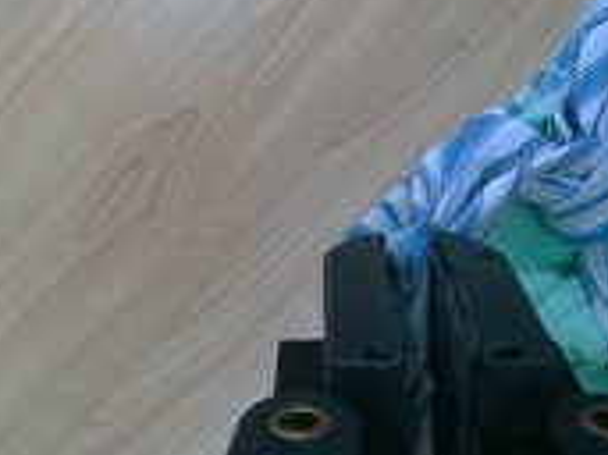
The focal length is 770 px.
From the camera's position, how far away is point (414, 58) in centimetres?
26.8

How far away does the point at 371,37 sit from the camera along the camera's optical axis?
27.5 centimetres

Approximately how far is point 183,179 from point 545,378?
8.00 inches

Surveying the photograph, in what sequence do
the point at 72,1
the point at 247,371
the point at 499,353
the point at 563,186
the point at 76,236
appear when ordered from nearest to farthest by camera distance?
the point at 499,353 → the point at 563,186 → the point at 247,371 → the point at 76,236 → the point at 72,1

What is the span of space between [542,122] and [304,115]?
0.534 ft

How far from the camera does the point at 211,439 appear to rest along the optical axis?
0.735ft

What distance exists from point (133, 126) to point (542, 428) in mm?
226

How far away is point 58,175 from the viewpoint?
270mm

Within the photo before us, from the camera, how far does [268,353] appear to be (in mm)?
232

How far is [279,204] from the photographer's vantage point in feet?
0.829

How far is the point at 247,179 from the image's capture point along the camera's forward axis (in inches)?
10.17

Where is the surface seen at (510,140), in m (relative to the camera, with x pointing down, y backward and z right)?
(-0.011, -0.100, 0.027)

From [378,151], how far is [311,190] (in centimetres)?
2.6

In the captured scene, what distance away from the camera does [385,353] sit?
0.253 feet

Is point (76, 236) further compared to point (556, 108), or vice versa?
point (76, 236)

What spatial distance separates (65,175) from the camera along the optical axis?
0.270 meters

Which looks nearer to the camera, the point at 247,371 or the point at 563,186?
the point at 563,186

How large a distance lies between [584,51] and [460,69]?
0.162 metres

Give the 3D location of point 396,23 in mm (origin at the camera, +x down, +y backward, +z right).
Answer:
(-72, -276, 33)

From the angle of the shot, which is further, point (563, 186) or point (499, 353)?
point (563, 186)

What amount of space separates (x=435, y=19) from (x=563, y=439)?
0.751 ft

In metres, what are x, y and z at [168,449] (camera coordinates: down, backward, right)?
(0.065, -0.225, -0.039)

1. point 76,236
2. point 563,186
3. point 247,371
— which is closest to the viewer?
point 563,186
